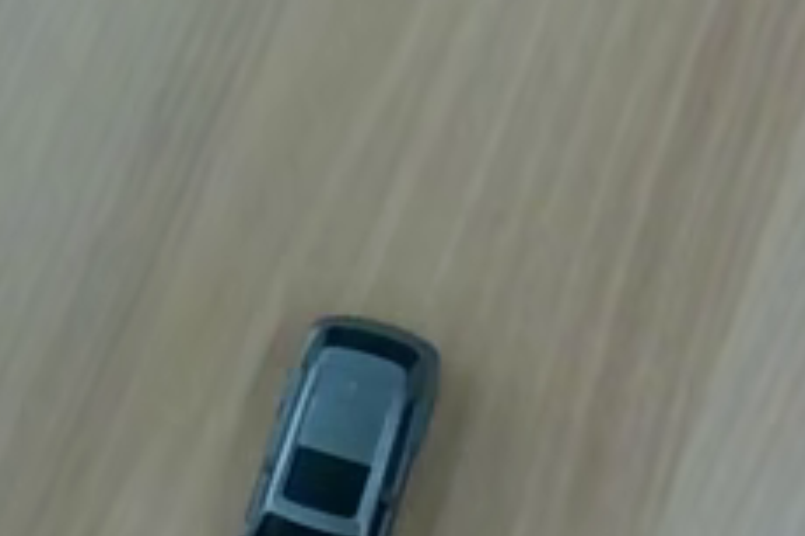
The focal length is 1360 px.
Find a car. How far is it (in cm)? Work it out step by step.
Pixel: (365, 383)
Endpoints: (259, 481), (392, 522)
Span in the image = √((392 − 259)² + (522 − 481)²) = 139 px
Real span ≈ 2.5 cm
Depth = focal length × real span ÷ span in the image = 1360 × 2.5 ÷ 139 = 24.5 cm
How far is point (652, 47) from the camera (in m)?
0.275
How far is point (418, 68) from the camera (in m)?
0.276
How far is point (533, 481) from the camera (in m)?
0.264
